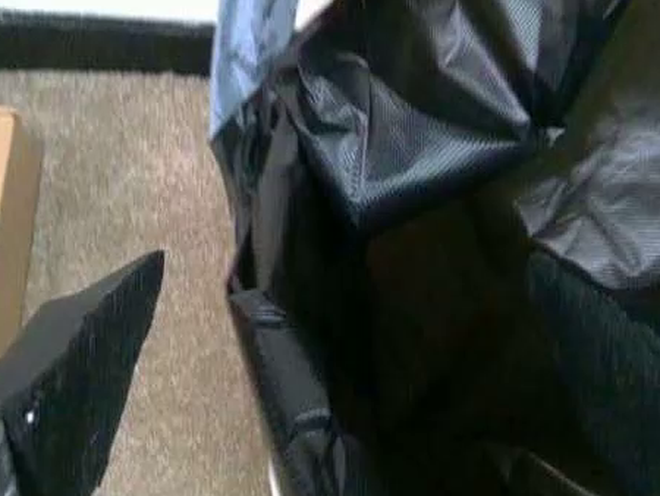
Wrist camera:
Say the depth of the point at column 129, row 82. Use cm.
~46.6 centimetres
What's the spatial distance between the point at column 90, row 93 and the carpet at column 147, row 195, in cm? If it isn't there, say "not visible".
~10.3 centimetres
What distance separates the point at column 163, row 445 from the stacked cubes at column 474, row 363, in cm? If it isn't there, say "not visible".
not visible
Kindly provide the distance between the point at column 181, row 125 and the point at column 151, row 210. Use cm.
~7.5 centimetres
